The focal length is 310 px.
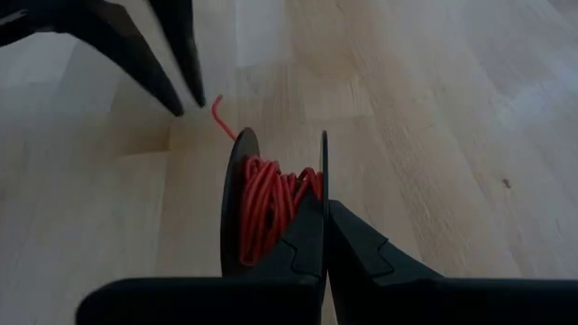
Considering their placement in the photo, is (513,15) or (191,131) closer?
(191,131)

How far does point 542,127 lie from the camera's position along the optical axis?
16.3 cm

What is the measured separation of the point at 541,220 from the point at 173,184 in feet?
0.584

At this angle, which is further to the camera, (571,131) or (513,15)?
(513,15)

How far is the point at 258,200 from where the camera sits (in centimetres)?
10.1

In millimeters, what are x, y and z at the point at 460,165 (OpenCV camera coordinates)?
(88, 2, 154)

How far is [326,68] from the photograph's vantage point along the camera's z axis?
0.623 ft

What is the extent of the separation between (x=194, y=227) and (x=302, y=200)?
0.067 m

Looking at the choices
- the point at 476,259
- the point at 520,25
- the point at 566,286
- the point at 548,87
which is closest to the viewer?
the point at 566,286

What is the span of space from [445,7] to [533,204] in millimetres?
150

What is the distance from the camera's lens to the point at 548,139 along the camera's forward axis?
16.0 centimetres

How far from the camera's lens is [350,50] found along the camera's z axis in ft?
0.646

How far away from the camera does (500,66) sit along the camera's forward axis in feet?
0.610

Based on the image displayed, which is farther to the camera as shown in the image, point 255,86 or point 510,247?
point 255,86

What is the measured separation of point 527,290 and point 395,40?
195 mm

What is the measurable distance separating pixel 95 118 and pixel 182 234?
0.093 m

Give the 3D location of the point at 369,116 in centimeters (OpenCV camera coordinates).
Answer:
(4.5, -2.6, 17.1)

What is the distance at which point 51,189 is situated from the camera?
15.7 cm

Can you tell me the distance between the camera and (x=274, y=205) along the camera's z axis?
101 millimetres

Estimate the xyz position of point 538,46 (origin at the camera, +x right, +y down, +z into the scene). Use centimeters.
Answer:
(16.2, -7.5, 19.3)

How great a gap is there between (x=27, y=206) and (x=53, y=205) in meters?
0.013

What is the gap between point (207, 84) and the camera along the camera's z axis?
188mm

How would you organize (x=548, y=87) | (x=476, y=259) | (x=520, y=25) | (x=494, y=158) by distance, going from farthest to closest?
1. (x=520, y=25)
2. (x=548, y=87)
3. (x=494, y=158)
4. (x=476, y=259)
